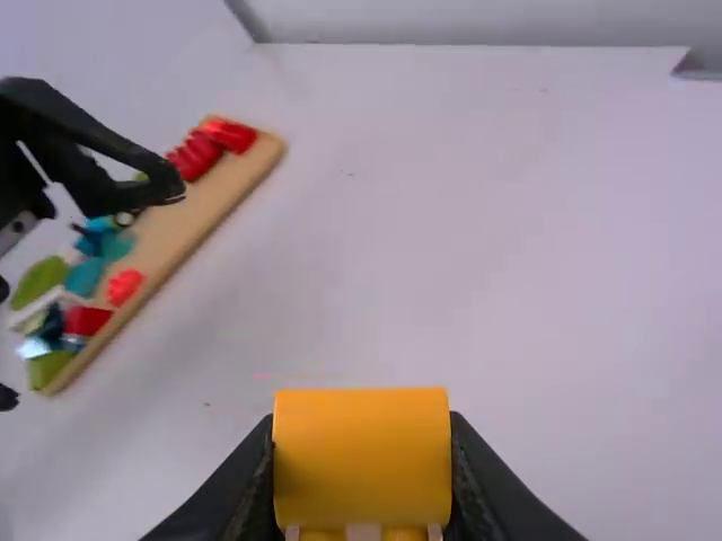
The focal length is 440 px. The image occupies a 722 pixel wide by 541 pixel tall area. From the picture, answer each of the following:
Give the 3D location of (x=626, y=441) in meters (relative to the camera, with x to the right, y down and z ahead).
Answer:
(0.114, 0.072, 0.189)

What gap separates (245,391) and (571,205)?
9.93 inches

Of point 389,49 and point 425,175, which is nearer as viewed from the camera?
point 425,175

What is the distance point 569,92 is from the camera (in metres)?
0.328

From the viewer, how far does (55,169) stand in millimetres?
205

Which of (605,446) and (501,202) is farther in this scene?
(501,202)

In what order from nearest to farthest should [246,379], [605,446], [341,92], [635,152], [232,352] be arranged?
[605,446] → [635,152] → [246,379] → [232,352] → [341,92]

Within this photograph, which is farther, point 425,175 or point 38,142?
point 425,175

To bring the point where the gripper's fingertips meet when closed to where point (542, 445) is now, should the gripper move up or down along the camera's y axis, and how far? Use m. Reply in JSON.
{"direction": "down", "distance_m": 0.044}

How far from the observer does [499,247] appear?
280 mm

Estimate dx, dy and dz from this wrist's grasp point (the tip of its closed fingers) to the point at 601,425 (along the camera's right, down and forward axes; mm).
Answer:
(107, 33, 102)

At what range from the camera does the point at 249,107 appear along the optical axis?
629 mm

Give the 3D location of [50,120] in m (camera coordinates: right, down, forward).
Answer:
(-0.131, -0.066, 0.184)

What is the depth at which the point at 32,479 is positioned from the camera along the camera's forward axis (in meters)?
0.387

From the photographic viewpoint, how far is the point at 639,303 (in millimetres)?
219

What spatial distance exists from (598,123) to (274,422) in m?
0.308

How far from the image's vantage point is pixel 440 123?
384 millimetres

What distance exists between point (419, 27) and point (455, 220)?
1.011 ft

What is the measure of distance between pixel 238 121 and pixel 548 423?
56.7 centimetres

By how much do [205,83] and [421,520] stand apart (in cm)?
84.7

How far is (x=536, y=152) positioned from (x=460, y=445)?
282mm

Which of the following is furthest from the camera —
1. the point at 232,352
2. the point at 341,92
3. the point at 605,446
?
the point at 341,92

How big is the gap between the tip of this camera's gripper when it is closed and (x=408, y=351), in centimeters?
17.7

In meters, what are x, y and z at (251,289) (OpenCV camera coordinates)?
(-0.097, 0.012, 0.384)

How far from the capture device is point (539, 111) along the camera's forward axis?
33.3 centimetres

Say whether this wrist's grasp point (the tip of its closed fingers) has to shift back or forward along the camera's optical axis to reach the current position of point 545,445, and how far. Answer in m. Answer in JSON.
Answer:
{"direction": "forward", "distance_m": 0.109}

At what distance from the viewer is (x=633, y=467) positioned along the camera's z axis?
0.183 metres
